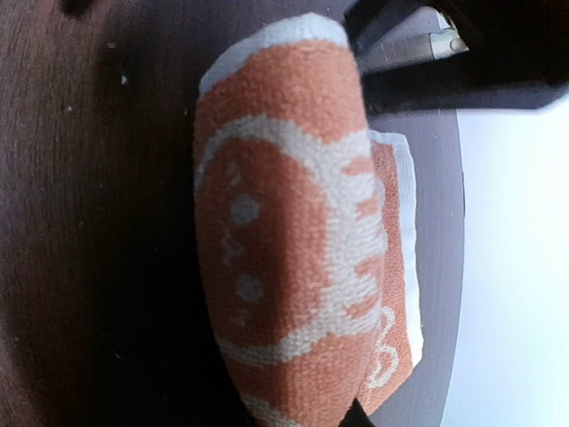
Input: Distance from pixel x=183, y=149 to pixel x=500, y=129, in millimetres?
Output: About 529 mm.
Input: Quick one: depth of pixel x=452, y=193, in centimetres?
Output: About 37.3 cm.
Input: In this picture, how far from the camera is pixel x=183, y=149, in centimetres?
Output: About 7.8 cm.
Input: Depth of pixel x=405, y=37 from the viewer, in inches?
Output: About 9.7 in.
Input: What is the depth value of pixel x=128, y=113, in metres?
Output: About 0.065 m.
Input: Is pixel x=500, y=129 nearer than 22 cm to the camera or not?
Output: No.
